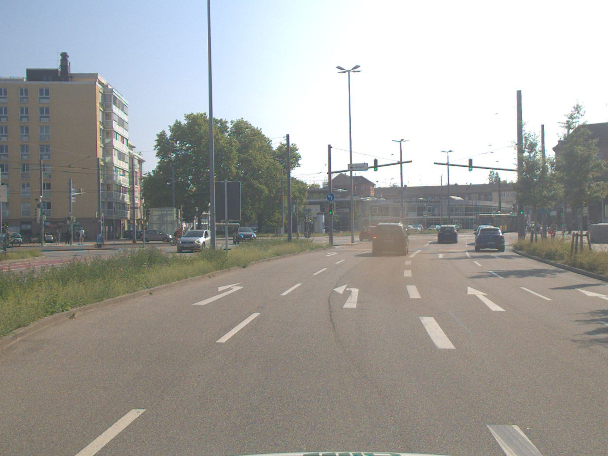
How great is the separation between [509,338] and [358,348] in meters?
2.39

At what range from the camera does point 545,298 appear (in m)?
13.5

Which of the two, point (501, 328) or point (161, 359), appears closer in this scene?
point (161, 359)

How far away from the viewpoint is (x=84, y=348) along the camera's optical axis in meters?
7.72

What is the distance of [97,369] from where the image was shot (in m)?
6.68

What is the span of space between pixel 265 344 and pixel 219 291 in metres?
6.85

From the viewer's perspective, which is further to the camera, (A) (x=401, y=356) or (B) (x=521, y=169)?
(B) (x=521, y=169)

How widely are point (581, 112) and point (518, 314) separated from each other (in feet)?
54.7

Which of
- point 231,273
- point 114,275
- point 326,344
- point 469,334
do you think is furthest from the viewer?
point 231,273

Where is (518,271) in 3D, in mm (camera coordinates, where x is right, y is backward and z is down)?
(7527, -21350, 1465)

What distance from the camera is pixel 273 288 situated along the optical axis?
50.4 ft

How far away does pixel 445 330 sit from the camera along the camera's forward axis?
9.30 metres

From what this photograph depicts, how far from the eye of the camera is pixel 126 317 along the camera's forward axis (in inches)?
410

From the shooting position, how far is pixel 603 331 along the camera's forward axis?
925 centimetres

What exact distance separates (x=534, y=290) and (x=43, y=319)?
11.5 m

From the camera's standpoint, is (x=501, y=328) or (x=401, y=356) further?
(x=501, y=328)

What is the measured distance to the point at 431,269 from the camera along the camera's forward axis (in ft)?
72.8

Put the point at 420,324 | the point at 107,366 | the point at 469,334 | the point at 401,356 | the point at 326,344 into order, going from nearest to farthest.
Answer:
the point at 107,366
the point at 401,356
the point at 326,344
the point at 469,334
the point at 420,324

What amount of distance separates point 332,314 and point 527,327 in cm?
335

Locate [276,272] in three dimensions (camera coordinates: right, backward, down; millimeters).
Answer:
(-934, -20578, 1426)

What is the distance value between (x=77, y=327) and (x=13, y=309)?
1114mm

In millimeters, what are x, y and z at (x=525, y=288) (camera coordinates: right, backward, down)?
(5747, -15789, 1490)

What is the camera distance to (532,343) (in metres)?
8.25
